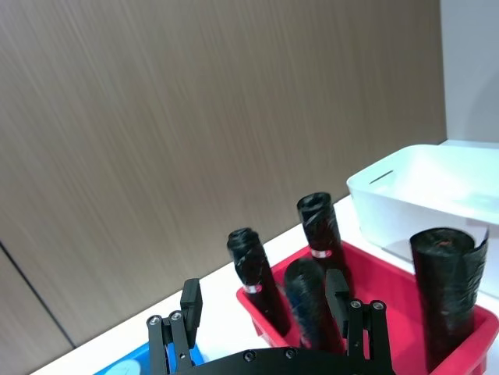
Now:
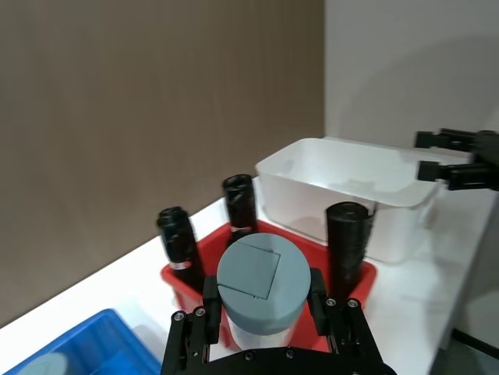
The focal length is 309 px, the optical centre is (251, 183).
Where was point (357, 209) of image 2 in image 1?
[457, 239]
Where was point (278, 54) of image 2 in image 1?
[377, 54]
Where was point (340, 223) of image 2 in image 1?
[428, 257]
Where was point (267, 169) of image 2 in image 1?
[359, 185]
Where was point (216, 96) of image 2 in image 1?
[305, 109]
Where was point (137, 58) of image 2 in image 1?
[222, 83]
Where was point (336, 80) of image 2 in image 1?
[457, 72]
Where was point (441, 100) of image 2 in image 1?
out of view
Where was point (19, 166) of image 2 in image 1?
[125, 189]
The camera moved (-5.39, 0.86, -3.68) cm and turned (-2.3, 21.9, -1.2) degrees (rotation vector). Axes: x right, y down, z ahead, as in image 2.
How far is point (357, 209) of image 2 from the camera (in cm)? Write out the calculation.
Match in image 1: (457, 239)
Lens distortion: small
With the camera's turn undone = (457, 239) rotated by (2.3, -21.9, 1.2) degrees = (314, 221)
Disparity in x = 314 - 357 = -43 px
Pixels from centre = 314 - 251 = 63 px
Depth = (focal length * move right - pixels from centre * move ahead) / disparity = (309 * (-5.39) - 63 * (-3.68)) / (-43) = (-1665.51 - (-231.84)) / (-43) = -1433.67 / (-43) = 33.3 cm
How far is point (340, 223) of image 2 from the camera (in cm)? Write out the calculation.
Match in image 1: (428, 257)
Lens distortion: small
With the camera's turn undone = (428, 257) rotated by (2.3, -21.9, 1.2) degrees = (292, 238)
Disparity in x = 292 - 340 = -48 px
Pixels from centre = 292 - 251 = 41 px
Depth = (focal length * move right - pixels from centre * move ahead) / disparity = (309 * (-5.39) - 41 * (-3.68)) / (-48) = (-1665.51 - (-150.88)) / (-48) = -1514.63 / (-48) = 31.6 cm
